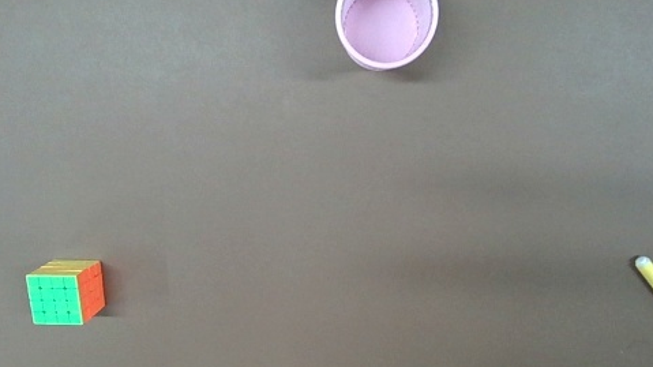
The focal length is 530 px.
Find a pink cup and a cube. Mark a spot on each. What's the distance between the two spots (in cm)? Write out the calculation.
Pink cup: pixel (386, 4), depth ≈ 54.5 cm
Cube: pixel (64, 291), depth ≈ 59.0 cm
Offset in the image plane ≈ 46.5 cm
Depth offset = 59.0 - 54.5 = 4.5 cm
Distance = sqrt(offset in the image plane^2 + depth offset^2) = sqrt(46.5^2 + 4.5^2) = 46.7 cm
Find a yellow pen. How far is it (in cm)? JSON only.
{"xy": [646, 266], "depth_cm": 59.4}
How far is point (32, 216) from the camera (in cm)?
62.8
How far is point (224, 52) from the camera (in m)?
0.569
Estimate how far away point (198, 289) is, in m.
0.641
